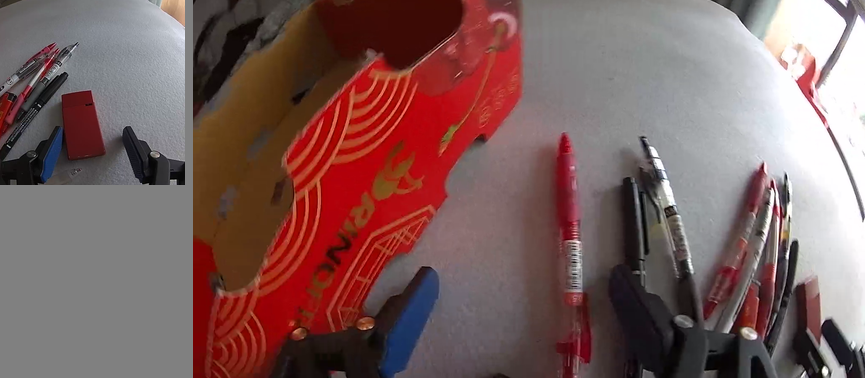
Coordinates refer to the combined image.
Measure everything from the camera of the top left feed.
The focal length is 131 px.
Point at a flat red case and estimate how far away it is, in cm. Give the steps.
Pixel: (82, 124)
Edges: (63, 128), (98, 121)
Span in pixels = sqrt((98 - 63)^2 + (128 - 121)^2) = 36 px
Actual span: about 3.4 cm
Depth = focal length * actual span / span in pixels = 131 * 3.4 / 36 = 12.4 cm
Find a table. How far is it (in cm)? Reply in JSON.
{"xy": [134, 56], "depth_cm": 18.7}
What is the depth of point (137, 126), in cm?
13.0
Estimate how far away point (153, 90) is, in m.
0.154
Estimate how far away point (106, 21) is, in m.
0.249
